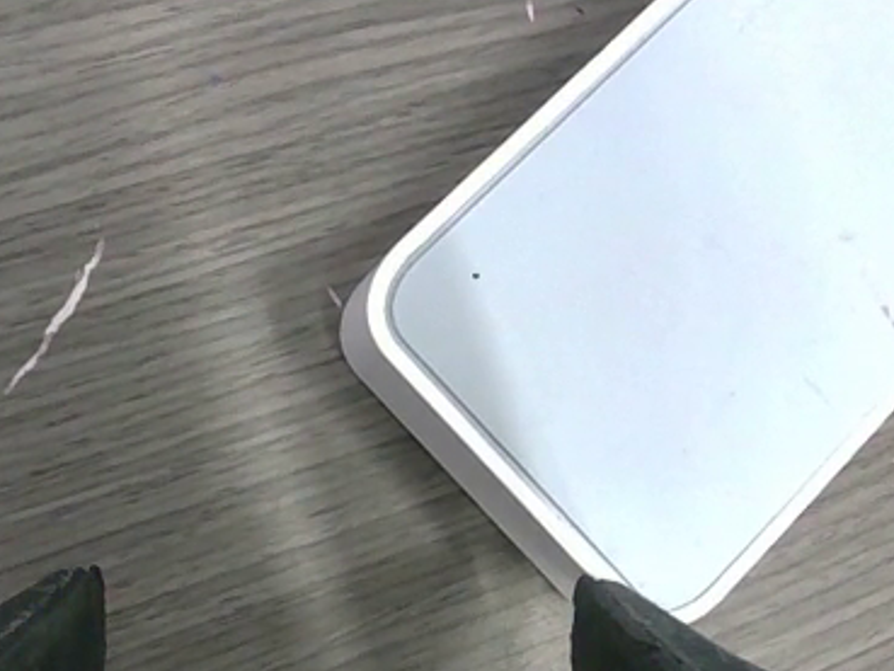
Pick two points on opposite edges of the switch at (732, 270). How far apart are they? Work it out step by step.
Physical size ≈ 6.7 cm
Opposite edges: (560, 88), (879, 426)
Size in pixels = √((879 − 560)² + (426 − 88)²) = 465 px
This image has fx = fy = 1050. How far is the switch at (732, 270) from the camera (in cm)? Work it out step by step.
Depth = focal length × physical size ÷ size in pixels = 1050 × 6.7 ÷ 465 = 15.1 cm
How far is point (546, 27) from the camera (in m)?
0.17
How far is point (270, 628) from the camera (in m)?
0.16
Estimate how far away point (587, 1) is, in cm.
17.3
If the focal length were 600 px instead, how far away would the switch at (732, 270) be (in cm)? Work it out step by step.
Depth = focal length × physical size ÷ size in pixels = 600 × 6.7 ÷ 465 = 8.6 cm
